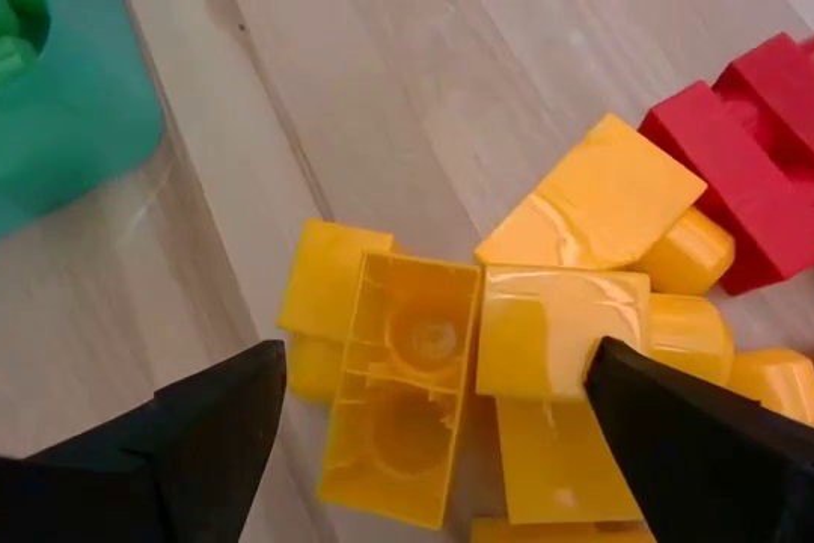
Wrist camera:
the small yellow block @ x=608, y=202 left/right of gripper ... right
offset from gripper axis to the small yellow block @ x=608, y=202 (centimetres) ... 4.3 right, 2.9 up
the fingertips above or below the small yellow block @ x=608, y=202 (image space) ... below
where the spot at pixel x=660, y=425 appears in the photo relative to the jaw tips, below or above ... below
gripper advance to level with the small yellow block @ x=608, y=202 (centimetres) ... 2.6
